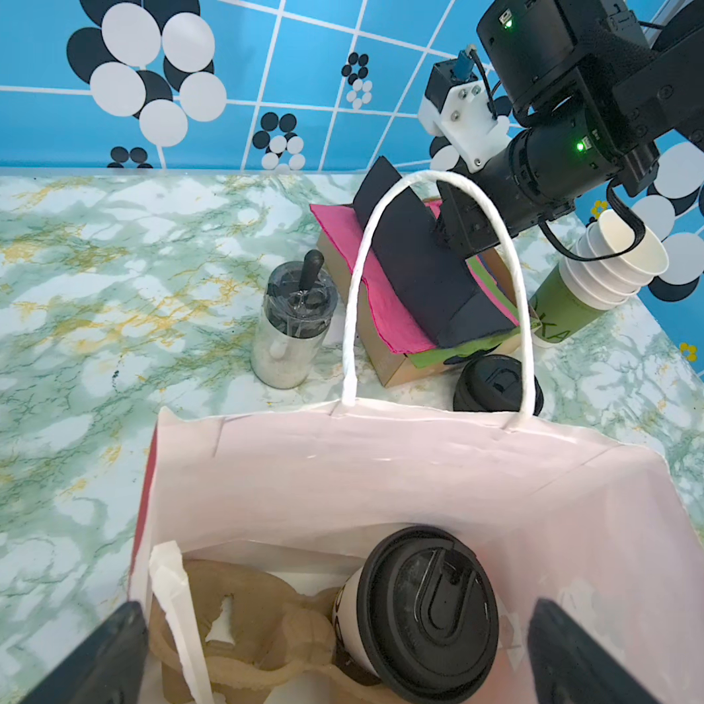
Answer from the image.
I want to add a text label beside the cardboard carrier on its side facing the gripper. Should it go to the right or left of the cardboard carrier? Right
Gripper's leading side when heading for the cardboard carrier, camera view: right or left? Left
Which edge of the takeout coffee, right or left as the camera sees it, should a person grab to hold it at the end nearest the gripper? Left
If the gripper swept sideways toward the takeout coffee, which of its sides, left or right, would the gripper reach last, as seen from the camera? Right
